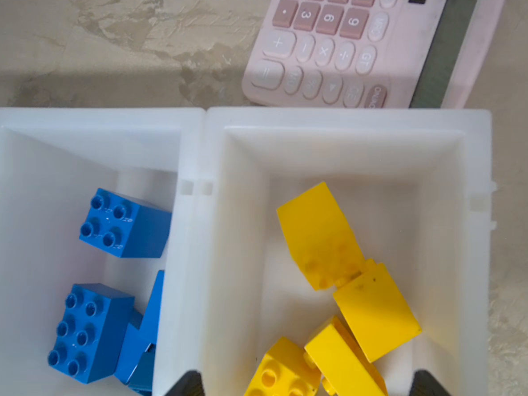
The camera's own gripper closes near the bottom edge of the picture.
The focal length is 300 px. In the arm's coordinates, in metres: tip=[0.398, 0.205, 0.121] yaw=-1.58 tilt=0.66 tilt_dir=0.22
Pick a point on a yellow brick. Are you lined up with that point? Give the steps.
Yellow brick: pixel (325, 250)
Where the gripper would land if lowered straight down: (325, 345)
Offset right in the image: about 0.001 m
Offset up in the image: about 0.046 m
Image right, in the arm's axes = (cos(yaw), sin(yaw)) = (cos(-1.58), sin(-1.58)) = (-0.009, -1.000)
Image up, in the arm's axes = (-sin(yaw), cos(yaw)) = (1.000, -0.009)
Move = offset right * image right + offset up * image up = 0.001 * (-0.009, -1.000) + 0.046 * (1.000, -0.009) = (0.046, -0.001) m
New position = tip + move = (0.398, 0.205) + (0.046, -0.001) = (0.444, 0.204) m
Length of the move = sqrt(0.046^2 + (-0.001)^2) = 0.046 m
Lined up (within 0.02 m)? 0.046 >= 0.02, so no
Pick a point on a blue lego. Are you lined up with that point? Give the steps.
Blue lego: pixel (126, 228)
Where the gripper would land if lowered straight down: (325, 345)
Offset right in the image: about -0.117 m
Offset up in the image: about 0.060 m
Image right, in the arm's axes = (cos(yaw), sin(yaw)) = (cos(-1.58), sin(-1.58)) = (-0.009, -1.000)
Image up, in the arm's axes = (-sin(yaw), cos(yaw)) = (1.000, -0.009)
Move = offset right * image right + offset up * image up = -0.117 * (-0.009, -1.000) + 0.060 * (1.000, -0.009) = (0.061, 0.116) m
New position = tip + move = (0.398, 0.205) + (0.061, 0.116) = (0.459, 0.321) m
Length of the move = sqrt(0.061^2 + 0.116^2) = 0.131 m
Lined up (within 0.02 m)? 0.131 >= 0.02, so no
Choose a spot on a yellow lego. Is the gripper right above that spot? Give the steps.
Yellow lego: pixel (283, 385)
Where the gripper would land if lowered straight down: (325, 345)
Offset right in the image: about -0.022 m
Offset up in the image: about -0.018 m
Image right, in the arm's axes = (cos(yaw), sin(yaw)) = (cos(-1.58), sin(-1.58)) = (-0.009, -1.000)
Image up, in the arm's axes = (-sin(yaw), cos(yaw)) = (1.000, -0.009)
Move = offset right * image right + offset up * image up = -0.022 * (-0.009, -1.000) + (-0.018) * (1.000, -0.009) = (-0.018, 0.022) m
New position = tip + move = (0.398, 0.205) + (-0.018, 0.022) = (0.380, 0.227) m
Length of the move = sqrt((-0.018)^2 + 0.022^2) = 0.028 m
Lined up (within 0.02 m)? 0.028 >= 0.02, so no
